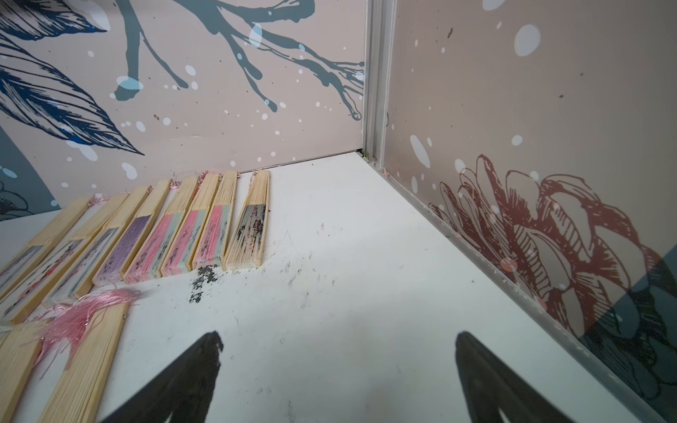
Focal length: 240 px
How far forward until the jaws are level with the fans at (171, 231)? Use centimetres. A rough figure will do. The fans at (171, 231): 20 cm.
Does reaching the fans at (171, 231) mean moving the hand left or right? Hmm, left.
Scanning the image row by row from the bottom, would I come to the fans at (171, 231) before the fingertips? No.
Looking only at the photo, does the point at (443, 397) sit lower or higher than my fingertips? In the photo, the point at (443, 397) appears lower than the fingertips.
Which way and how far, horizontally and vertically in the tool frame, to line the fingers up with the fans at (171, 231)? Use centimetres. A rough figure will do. Go 21 cm left and 7 cm down.
